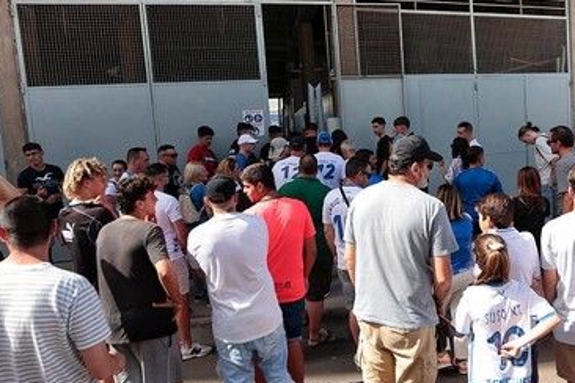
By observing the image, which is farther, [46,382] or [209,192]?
[209,192]

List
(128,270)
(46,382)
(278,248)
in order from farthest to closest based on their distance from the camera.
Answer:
(278,248) → (128,270) → (46,382)

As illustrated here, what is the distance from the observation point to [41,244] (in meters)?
2.49

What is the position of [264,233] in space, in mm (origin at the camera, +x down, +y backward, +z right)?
(257, -3584, -130)

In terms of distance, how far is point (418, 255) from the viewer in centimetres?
289

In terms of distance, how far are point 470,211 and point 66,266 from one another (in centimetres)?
574

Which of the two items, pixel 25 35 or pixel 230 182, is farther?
pixel 25 35

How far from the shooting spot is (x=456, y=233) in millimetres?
4191

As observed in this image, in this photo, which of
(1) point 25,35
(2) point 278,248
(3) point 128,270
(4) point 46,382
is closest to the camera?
(4) point 46,382

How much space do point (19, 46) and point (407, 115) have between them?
595cm

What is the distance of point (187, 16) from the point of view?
917cm

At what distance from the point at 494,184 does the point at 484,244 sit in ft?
7.29

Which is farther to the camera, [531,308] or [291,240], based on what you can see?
[291,240]

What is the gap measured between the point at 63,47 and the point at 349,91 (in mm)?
4290

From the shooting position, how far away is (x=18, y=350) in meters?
2.37

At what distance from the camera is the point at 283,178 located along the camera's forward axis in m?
6.01

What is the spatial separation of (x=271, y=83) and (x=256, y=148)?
9.28 metres

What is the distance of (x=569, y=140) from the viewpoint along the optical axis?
5354 millimetres

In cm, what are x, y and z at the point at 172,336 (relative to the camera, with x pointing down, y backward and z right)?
(88, -361, -69)

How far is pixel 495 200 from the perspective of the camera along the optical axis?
10.8 feet

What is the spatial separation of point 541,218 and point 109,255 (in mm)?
3364

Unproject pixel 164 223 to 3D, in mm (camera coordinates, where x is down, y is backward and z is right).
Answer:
(271, -5006, -1011)

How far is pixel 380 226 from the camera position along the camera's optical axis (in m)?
2.97
